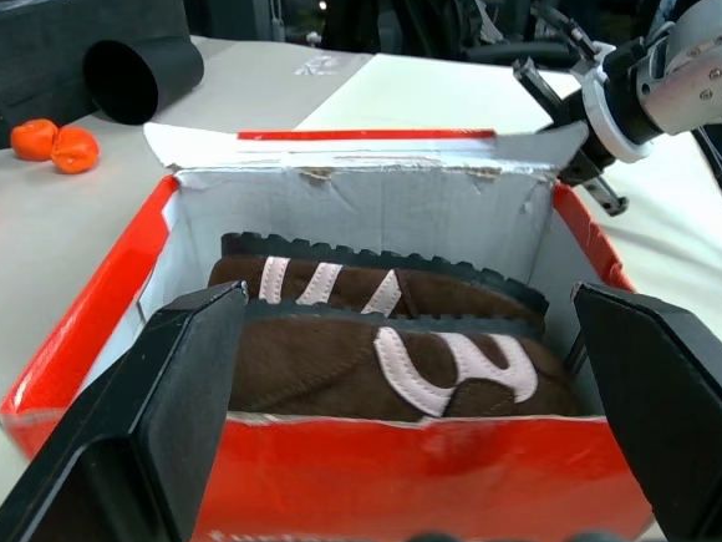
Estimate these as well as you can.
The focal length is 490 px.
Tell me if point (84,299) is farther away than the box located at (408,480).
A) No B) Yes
B
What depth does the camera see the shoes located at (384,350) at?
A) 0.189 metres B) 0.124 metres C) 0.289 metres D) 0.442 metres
A
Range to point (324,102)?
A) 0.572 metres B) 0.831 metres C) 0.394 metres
A
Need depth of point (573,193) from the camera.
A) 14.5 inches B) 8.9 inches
B
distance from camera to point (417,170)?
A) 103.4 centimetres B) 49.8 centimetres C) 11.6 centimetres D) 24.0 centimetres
D
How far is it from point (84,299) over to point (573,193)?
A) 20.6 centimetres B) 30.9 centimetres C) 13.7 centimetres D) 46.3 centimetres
A
